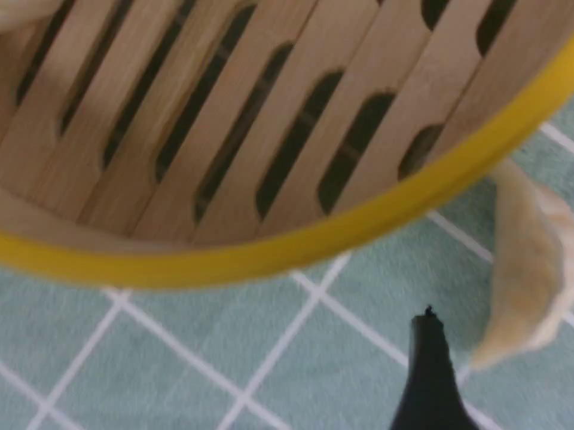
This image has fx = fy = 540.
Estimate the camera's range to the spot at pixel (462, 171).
110 millimetres.

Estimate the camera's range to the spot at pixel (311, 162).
141 millimetres.

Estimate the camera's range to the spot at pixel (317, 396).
180 millimetres.

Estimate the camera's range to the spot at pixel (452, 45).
133 millimetres.

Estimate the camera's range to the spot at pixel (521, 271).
167 millimetres.

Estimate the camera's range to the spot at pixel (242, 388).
183 millimetres.

